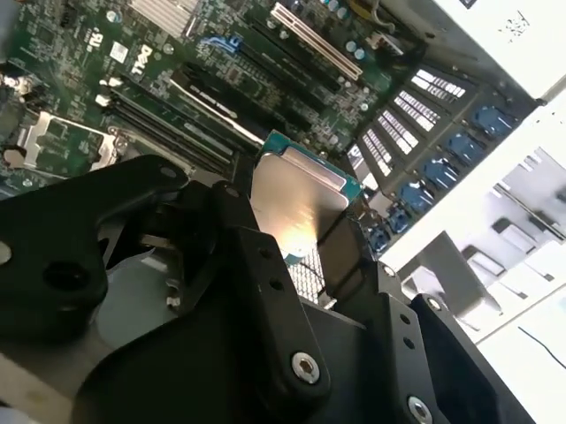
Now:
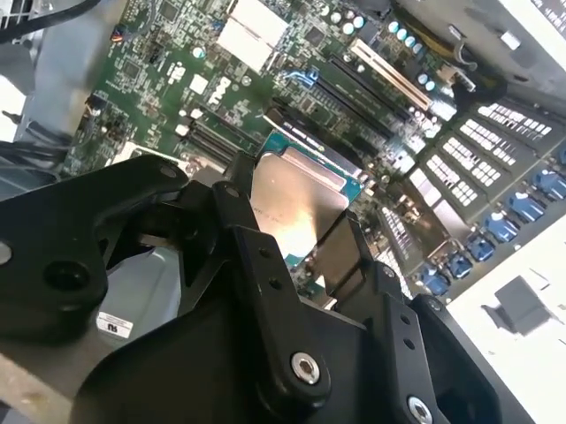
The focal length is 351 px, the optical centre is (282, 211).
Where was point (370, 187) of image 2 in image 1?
hidden
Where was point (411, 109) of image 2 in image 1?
[341, 79]
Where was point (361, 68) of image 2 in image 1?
[284, 34]
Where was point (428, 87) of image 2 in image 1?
[358, 56]
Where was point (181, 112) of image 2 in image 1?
[101, 82]
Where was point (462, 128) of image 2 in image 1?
[395, 100]
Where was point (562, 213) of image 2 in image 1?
[466, 176]
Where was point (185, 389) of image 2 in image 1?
on the gripper
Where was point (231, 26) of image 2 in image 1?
out of view
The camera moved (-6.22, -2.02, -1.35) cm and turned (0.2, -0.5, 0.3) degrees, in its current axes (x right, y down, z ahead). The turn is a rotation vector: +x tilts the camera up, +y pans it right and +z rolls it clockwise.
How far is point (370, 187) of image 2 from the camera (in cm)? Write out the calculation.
Match in image 1: hidden, so can't triangulate
Depth by eye ≈ 28.7 cm
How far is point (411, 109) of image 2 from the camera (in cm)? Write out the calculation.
Match in image 1: (341, 79)
Lens distortion: small
Without the rotation = (341, 79) rotated by (-0.2, 0.5, -0.3) degrees = (343, 80)
Parallax in x = 343 − 411 = -68 px
Pixels from centre = 343 − 282 = 61 px
Depth = (focal length × move right − pixels from centre × move ahead) ÷ parallax = (351 × (-6.22) − 61 × (-1.35)) ÷ (-68) = (-2183.22 − (-82.35)) ÷ (-68) = -2100.87 ÷ (-68) = 30.9 cm
